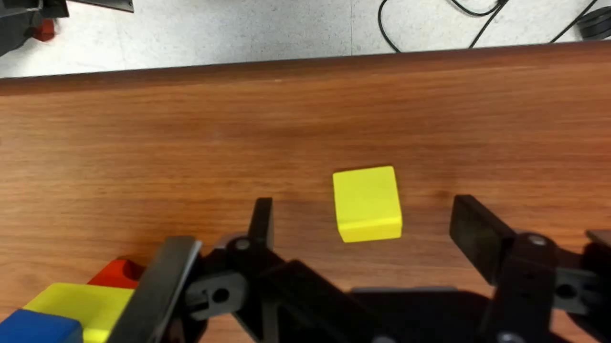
Prompt: open gripper how much for the wedge located at (367,202)? Use a full sentence.
Response: To grasp the wedge located at (367,202), the gripper must open about 31 millimeters.

Prompt: The wedge located at (367,202) — depth? Use a full sentence.
Response: Measured from the camera, the wedge located at (367,202) is 169 millimeters away.

